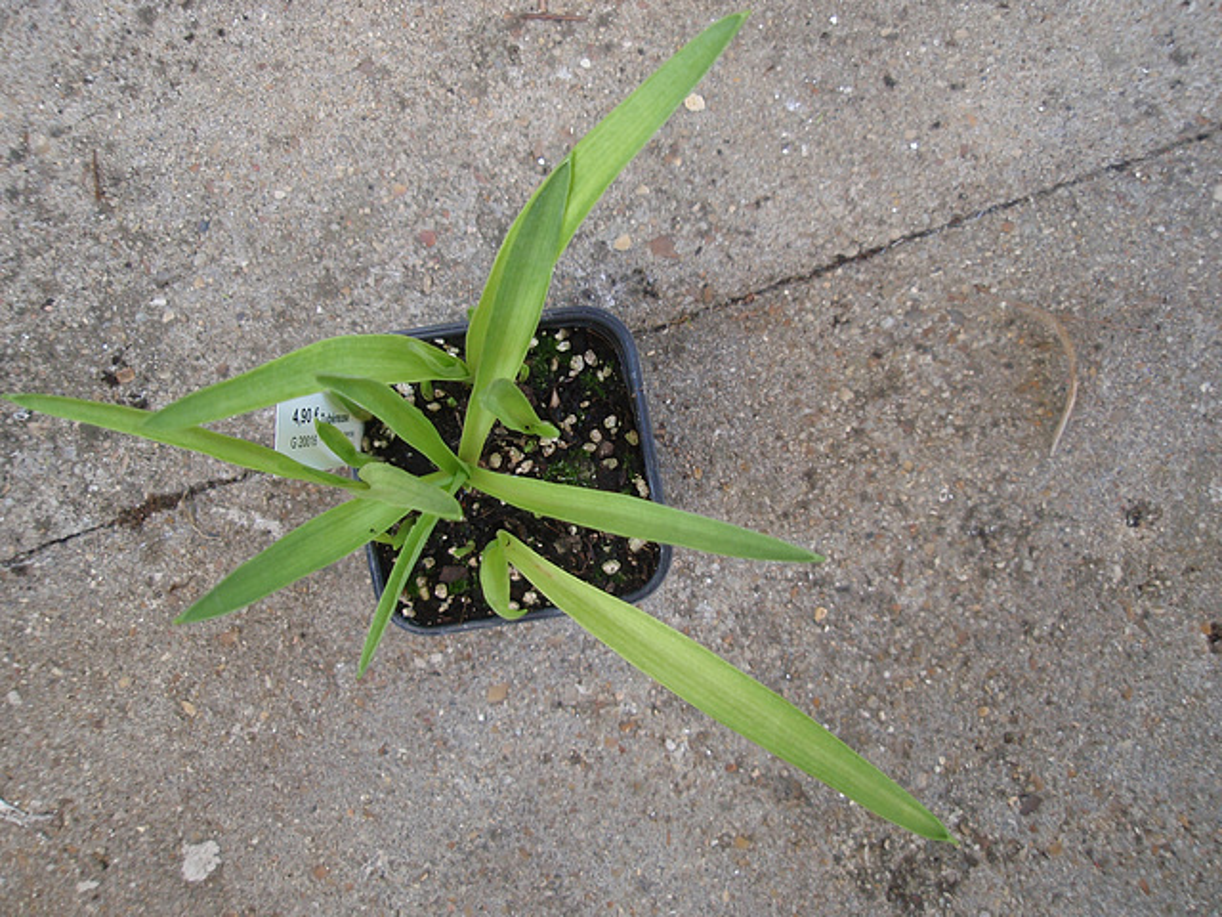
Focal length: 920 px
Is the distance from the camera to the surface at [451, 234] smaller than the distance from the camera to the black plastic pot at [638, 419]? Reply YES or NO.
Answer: NO.
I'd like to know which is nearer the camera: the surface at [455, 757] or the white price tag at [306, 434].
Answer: The surface at [455, 757] and the white price tag at [306, 434] differ in depth, and the closer of them is the white price tag at [306, 434].
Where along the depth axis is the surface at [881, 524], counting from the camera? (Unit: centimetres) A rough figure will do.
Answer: The surface at [881, 524] sits 38 centimetres from the camera.
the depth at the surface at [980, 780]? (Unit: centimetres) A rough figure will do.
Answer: In camera coordinates, the surface at [980, 780] has a depth of 38 centimetres.
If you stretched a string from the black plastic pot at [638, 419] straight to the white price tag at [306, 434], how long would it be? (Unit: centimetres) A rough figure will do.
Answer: The 3D distance between the black plastic pot at [638, 419] and the white price tag at [306, 434] comes to 11 centimetres.
